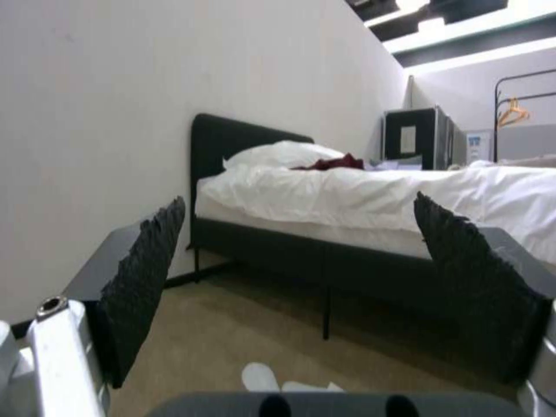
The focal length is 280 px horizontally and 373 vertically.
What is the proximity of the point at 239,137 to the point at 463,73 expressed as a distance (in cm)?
457.9

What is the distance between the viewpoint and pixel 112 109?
4.621ft

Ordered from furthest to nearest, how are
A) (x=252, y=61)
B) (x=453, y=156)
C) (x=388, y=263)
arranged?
1. (x=453, y=156)
2. (x=252, y=61)
3. (x=388, y=263)

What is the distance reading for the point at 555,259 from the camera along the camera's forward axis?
2.409ft

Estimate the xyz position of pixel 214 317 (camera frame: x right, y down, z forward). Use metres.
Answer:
(-0.313, 0.400, 1.392)

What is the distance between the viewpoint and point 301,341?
1.185m

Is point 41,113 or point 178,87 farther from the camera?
point 178,87

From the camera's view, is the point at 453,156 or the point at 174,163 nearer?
the point at 174,163

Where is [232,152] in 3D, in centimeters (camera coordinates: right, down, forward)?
(-31.6, -29.8, 196.4)

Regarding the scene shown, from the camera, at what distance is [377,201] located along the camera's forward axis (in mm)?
1040

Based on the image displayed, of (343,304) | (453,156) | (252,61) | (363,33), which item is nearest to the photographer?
(343,304)

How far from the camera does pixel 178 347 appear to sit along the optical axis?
3.763 feet

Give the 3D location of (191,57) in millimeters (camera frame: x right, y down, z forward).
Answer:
(-527, -700, 1725)

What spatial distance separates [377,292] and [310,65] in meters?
2.092

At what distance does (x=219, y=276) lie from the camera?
195.5 centimetres

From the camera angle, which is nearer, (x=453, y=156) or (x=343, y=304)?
(x=343, y=304)

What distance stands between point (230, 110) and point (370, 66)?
2.672 metres

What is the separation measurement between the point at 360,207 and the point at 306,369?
49.5 cm

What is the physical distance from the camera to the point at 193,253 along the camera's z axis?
1.863m

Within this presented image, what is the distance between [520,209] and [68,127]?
1.724 metres

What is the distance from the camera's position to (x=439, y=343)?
1.175 meters

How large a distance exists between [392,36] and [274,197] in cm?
686.1

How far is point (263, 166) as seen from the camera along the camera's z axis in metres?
1.599
